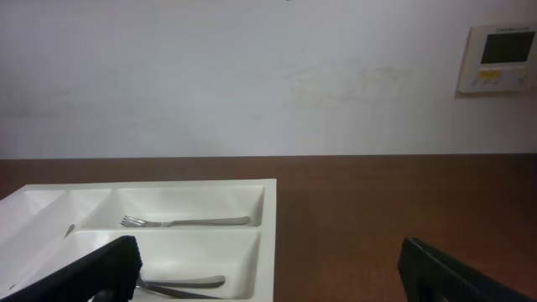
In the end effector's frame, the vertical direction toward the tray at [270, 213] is down.
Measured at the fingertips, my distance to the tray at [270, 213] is 26.6 cm.
